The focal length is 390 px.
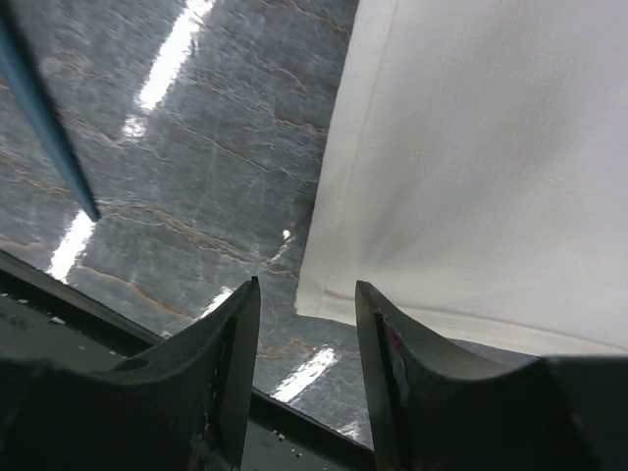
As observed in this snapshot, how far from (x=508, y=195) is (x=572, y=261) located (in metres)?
0.045

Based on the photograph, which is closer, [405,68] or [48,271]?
[405,68]

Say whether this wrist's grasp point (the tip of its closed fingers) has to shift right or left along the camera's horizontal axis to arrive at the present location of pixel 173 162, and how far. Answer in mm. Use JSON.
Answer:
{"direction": "left", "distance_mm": 50}

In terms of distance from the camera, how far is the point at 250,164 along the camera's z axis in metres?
0.144

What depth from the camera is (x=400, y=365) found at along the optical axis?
7.5 cm

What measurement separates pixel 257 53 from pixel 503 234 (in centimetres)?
11.5

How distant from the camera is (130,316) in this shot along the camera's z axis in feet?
0.596

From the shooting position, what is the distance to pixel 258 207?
15.2 centimetres

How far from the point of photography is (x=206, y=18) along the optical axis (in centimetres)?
12.1

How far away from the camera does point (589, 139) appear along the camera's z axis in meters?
0.134

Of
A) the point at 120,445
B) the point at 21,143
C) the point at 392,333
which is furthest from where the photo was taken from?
the point at 21,143

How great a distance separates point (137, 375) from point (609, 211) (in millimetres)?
170

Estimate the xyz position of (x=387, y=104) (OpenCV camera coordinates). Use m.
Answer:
(0.026, -0.045, 0.131)

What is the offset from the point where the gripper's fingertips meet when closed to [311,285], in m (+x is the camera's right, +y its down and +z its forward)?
(0.002, 0.001, 0.020)

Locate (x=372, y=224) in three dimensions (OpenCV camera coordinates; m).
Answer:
(0.024, -0.005, 0.154)

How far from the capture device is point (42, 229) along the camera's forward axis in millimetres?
160

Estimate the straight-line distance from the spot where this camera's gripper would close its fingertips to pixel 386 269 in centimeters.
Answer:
3.7

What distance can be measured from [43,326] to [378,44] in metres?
0.196

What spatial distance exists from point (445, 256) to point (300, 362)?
0.292 ft

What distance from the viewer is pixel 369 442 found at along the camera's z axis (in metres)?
0.223

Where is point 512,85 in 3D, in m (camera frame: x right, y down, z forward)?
(0.067, -0.050, 0.126)

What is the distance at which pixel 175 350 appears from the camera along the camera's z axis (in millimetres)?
83

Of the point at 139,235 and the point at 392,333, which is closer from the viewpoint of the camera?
the point at 392,333

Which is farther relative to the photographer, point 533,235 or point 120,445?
point 533,235

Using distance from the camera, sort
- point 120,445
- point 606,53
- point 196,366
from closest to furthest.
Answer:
point 120,445 < point 196,366 < point 606,53

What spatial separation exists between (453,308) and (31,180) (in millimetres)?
184

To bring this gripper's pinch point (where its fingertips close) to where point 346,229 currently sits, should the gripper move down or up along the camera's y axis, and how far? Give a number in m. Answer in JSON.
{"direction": "up", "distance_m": 0.024}
